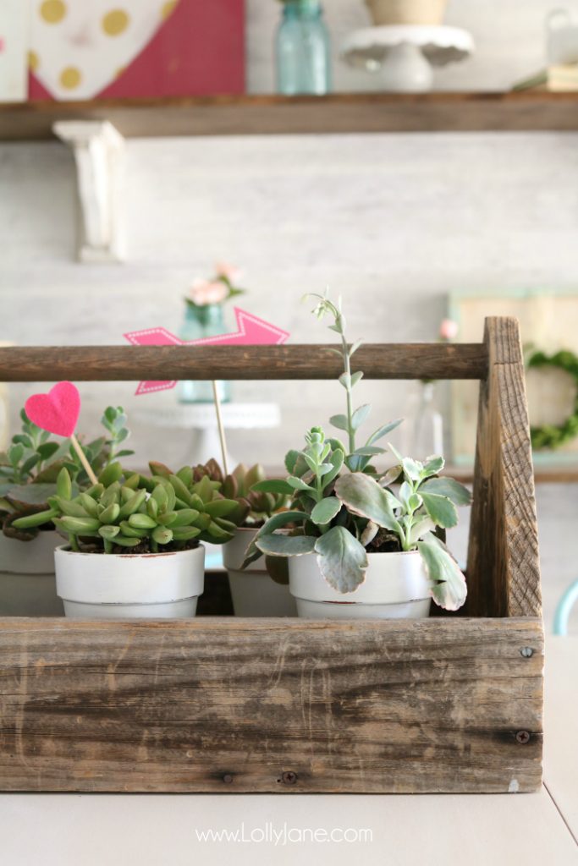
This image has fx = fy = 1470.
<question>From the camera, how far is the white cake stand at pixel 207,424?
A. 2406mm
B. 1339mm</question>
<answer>A</answer>
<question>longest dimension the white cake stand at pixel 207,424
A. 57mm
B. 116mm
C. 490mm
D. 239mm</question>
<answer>D</answer>
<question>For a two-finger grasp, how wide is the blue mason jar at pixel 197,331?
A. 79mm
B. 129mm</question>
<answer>A</answer>
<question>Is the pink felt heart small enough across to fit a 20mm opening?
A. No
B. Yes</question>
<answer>A</answer>
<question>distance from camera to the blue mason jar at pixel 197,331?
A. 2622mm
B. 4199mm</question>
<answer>A</answer>
